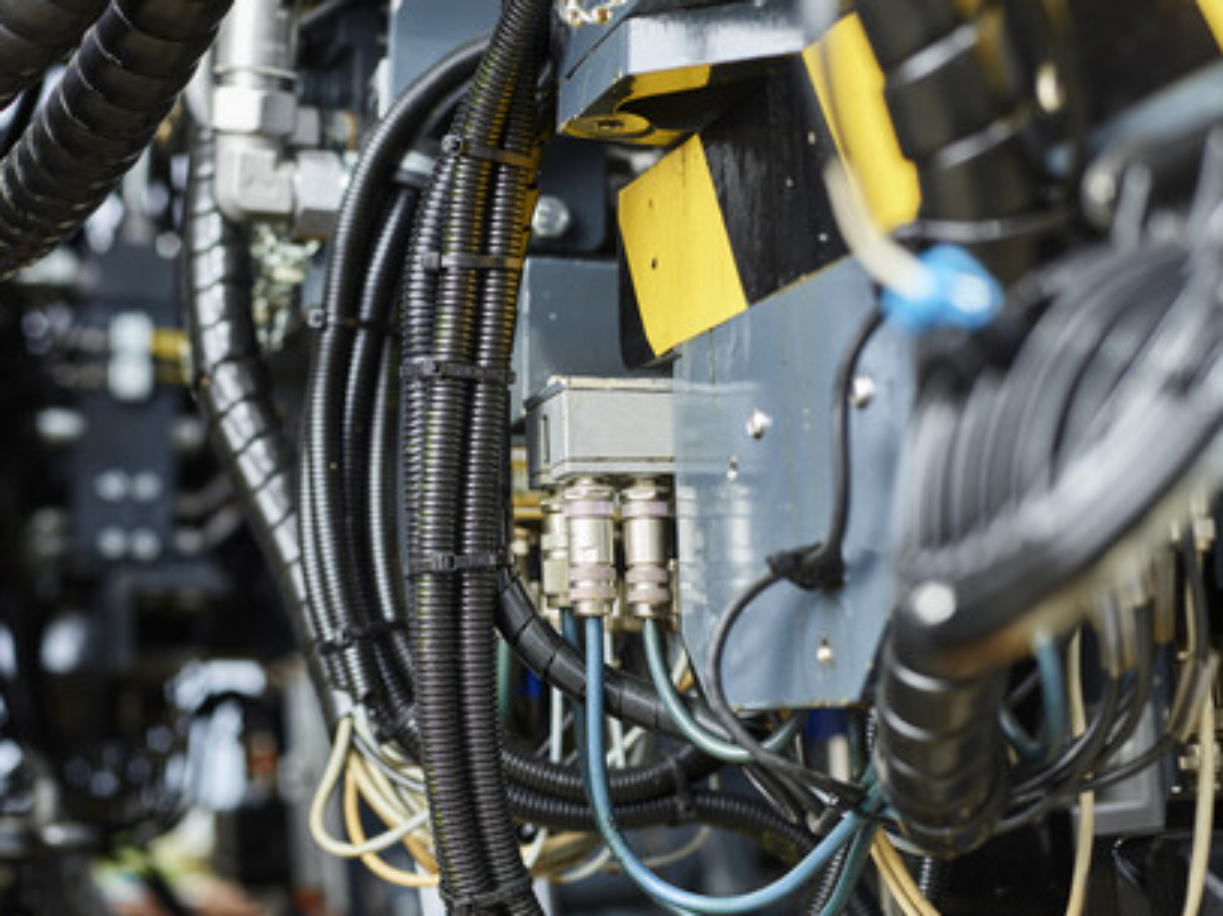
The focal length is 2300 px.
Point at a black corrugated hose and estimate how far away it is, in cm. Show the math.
Position in the image: (335, 379)
Endpoints: (335, 680), (425, 73)
Size in pixels = √((425 − 335)² + (680 − 73)²) = 614 px
Physical size ≈ 24.9 cm
Distance from the camera = focal length × physical size ÷ size in pixels = 2300 × 24.9 ÷ 614 = 93.3 cm
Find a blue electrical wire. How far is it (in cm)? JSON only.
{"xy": [686, 899], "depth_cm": 82.8}
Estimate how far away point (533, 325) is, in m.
0.97
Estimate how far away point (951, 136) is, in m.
0.66
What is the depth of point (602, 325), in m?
0.98
